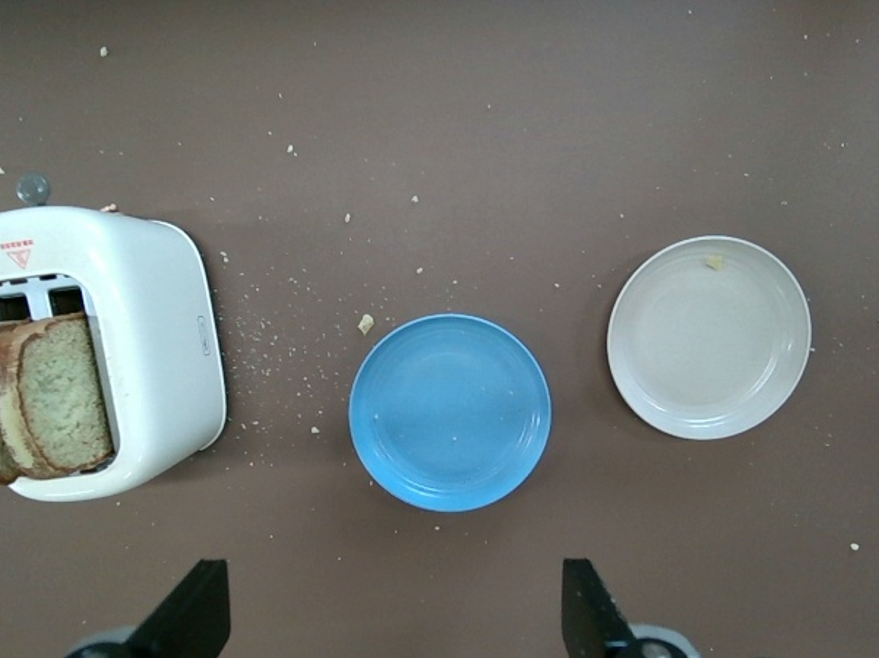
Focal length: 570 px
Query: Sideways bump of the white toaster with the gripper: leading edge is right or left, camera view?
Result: left
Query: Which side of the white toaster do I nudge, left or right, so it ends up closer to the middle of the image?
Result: left
